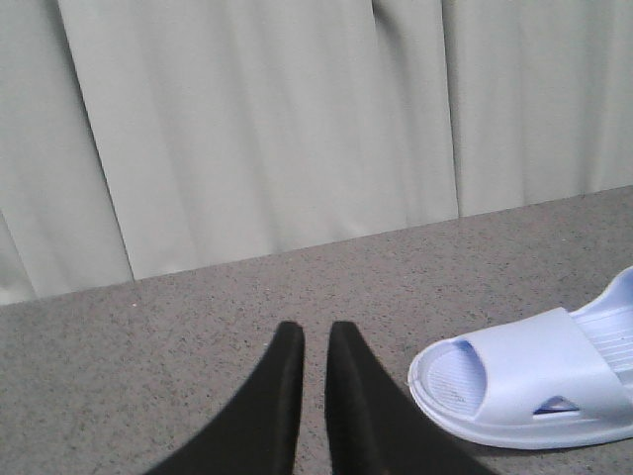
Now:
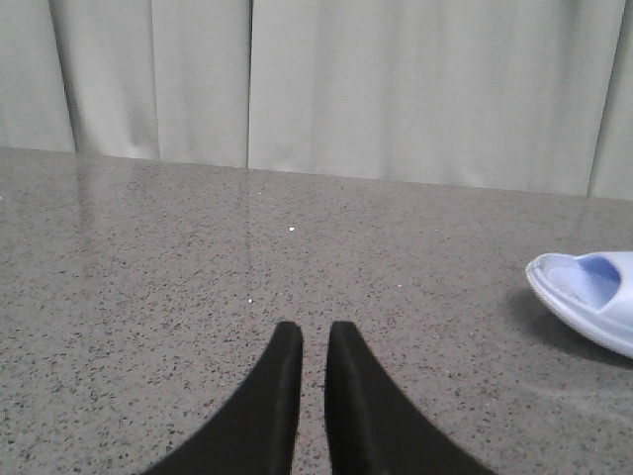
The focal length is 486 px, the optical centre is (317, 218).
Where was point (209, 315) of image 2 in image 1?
out of view
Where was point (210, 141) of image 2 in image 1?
[85, 265]
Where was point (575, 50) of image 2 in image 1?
[413, 99]
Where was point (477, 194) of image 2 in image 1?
[363, 247]
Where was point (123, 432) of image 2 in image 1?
out of view
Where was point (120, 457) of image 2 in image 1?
out of view
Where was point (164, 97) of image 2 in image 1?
[21, 237]
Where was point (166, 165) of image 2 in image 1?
[45, 303]
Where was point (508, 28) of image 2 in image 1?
[348, 92]
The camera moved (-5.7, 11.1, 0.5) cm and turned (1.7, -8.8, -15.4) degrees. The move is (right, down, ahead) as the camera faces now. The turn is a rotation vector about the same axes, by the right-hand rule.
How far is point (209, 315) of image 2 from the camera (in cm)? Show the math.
Same point in image 1: out of view, so can't triangulate
Depth by eye ~ 32.2 cm
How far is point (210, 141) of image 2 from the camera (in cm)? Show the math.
Same point in image 1: (85, 265)
Lens distortion: small
With the camera's turn undone = (85, 265) rotated by (-1.7, 8.8, 15.4) degrees = (164, 226)
Disparity in y = 226 - 141 = 85 px
Pixels from centre = 226 - 218 = 8 px
Depth = (focal length * move down - pixels from centre * move ahead) / disparity = (486 * 11.1 - 8 * 0.5) / 85 = (5394.6 - 4) / 85 = 5390.6 / 85 = 63.4 cm
